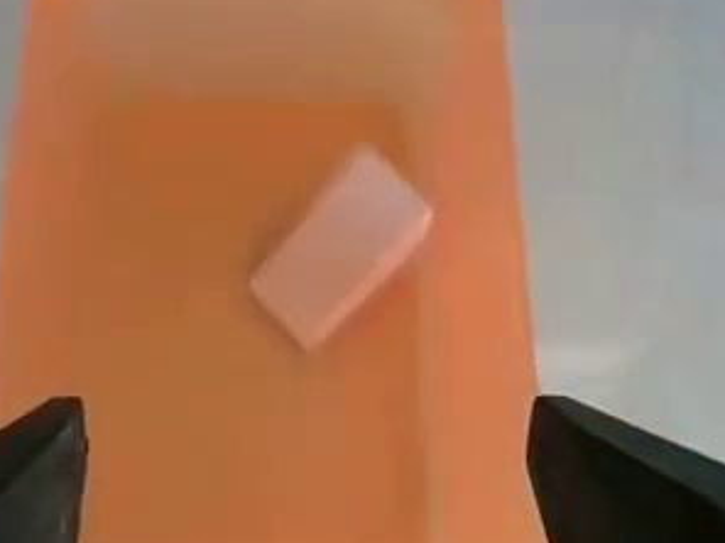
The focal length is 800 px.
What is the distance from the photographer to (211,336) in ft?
0.80

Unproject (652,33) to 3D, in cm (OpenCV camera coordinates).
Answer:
(10.1, -8.5, 31.0)

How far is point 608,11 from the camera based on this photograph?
31.2cm

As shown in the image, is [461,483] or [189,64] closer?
[461,483]

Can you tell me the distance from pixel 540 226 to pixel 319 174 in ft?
0.24

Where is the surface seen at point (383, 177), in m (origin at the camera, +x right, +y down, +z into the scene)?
(0.005, -0.026, 0.228)

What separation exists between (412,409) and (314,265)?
53 millimetres

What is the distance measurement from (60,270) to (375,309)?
3.98 inches

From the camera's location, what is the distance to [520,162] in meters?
0.28

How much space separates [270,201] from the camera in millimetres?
265

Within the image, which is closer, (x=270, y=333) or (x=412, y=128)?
(x=270, y=333)

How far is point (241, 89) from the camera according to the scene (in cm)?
27.6

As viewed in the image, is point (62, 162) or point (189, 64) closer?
point (62, 162)

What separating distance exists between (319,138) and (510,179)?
0.08 metres

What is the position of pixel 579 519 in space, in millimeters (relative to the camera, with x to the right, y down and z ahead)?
(25, 29, 98)

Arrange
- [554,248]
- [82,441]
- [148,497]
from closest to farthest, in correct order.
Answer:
[82,441] < [148,497] < [554,248]

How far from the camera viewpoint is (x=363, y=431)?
0.24 meters

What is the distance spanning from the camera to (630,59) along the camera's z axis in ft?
1.00

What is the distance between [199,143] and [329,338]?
0.08 m

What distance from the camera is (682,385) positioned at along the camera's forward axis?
0.860 ft

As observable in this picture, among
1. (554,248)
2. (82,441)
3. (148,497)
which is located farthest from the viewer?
(554,248)

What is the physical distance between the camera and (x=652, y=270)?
0.28 meters

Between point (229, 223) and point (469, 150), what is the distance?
0.08m
